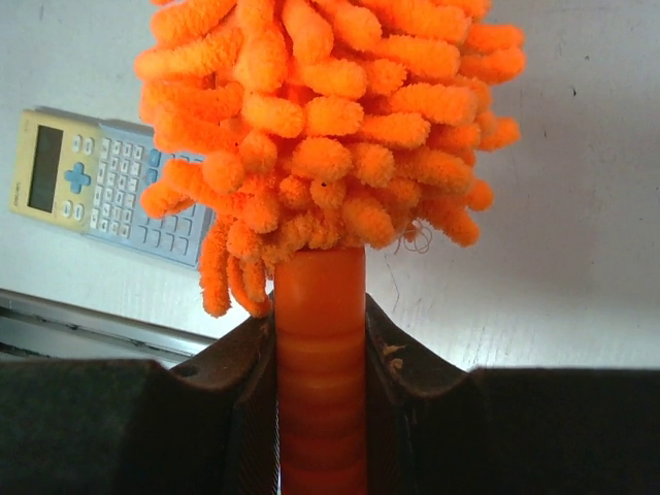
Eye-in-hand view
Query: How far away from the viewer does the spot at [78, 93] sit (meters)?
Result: about 0.296 meters
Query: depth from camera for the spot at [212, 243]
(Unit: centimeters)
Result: about 10.3 centimeters
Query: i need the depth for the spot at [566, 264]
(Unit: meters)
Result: about 0.233 meters
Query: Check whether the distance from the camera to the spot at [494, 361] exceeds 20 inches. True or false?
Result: false
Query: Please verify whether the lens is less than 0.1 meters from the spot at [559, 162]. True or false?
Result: false
